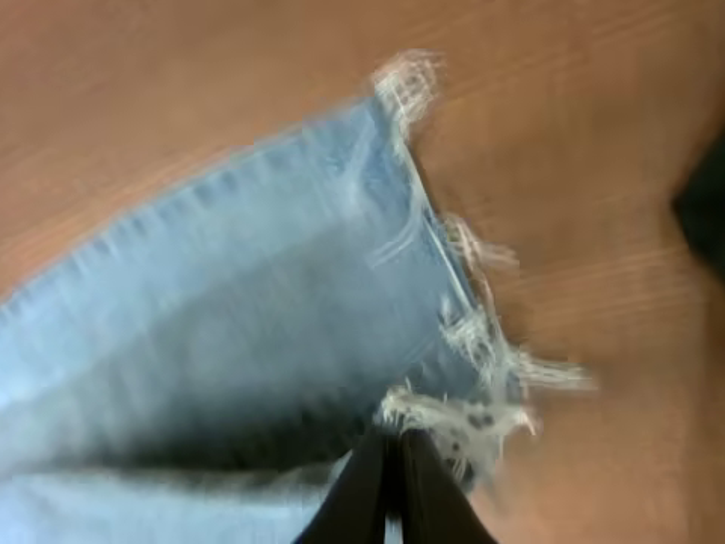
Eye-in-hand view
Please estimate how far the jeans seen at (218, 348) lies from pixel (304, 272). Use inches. 2.4 in
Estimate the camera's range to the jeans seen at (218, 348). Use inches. 9.2 in
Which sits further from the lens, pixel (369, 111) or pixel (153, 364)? Pixel (153, 364)
